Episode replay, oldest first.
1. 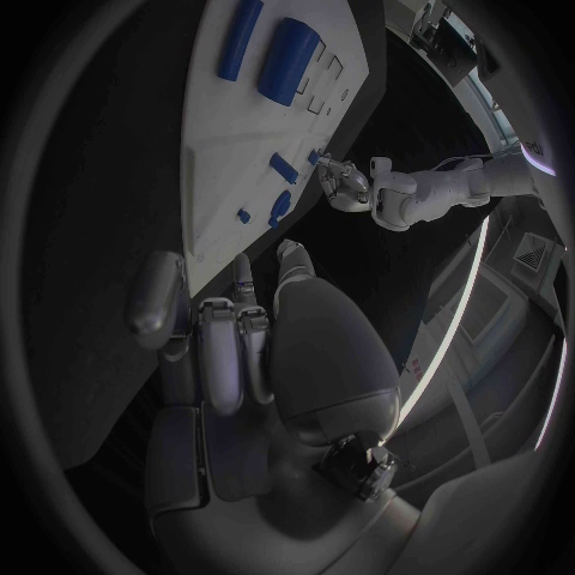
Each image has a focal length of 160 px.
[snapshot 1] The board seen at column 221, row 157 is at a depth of 0.112 m.
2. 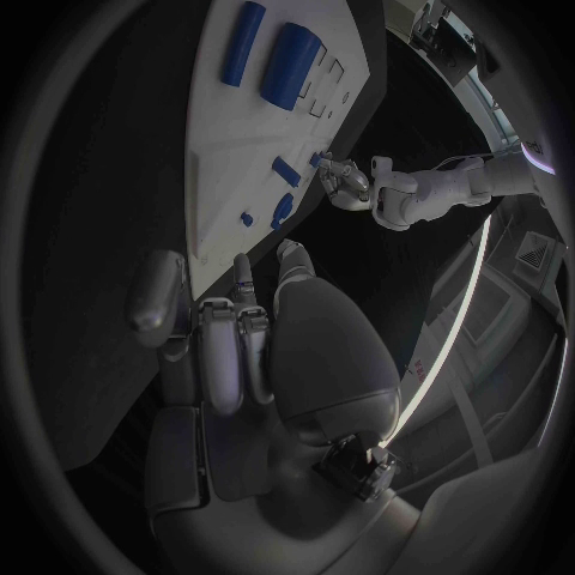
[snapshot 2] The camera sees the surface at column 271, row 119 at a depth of 0.138 m.
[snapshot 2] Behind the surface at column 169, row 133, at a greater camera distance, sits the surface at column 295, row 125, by 0.107 m.
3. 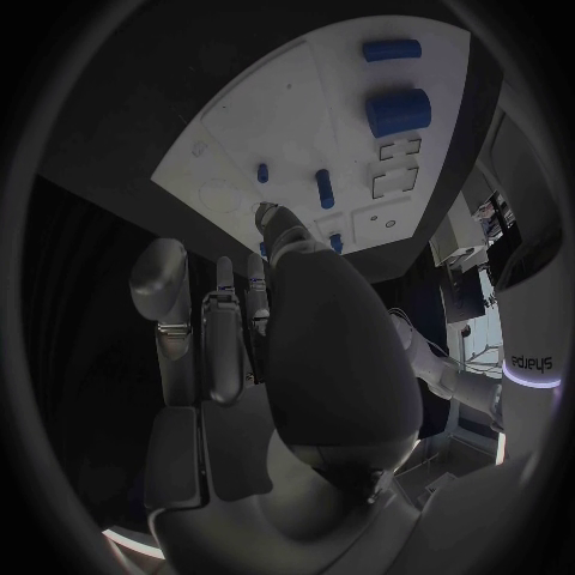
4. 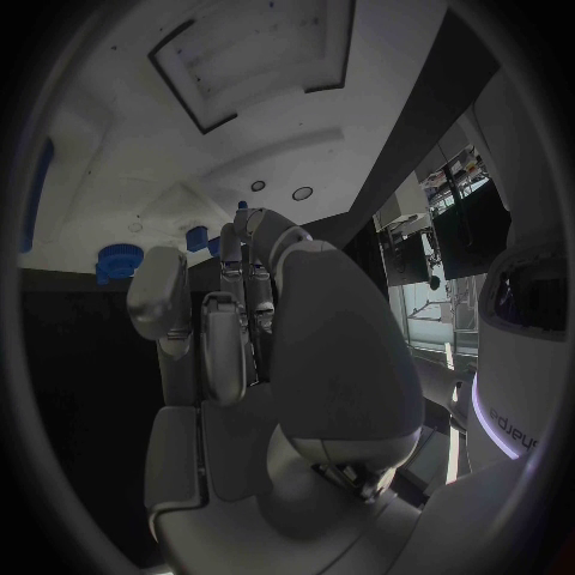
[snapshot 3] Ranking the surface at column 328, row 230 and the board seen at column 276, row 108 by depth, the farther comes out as the surface at column 328, row 230.
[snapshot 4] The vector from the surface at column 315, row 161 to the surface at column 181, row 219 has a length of 0.129 m.
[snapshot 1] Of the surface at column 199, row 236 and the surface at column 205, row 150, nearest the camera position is the surface at column 205, row 150.
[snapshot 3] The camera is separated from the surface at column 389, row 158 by 0.145 m.
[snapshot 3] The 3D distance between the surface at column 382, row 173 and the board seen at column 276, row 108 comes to 0.144 m.
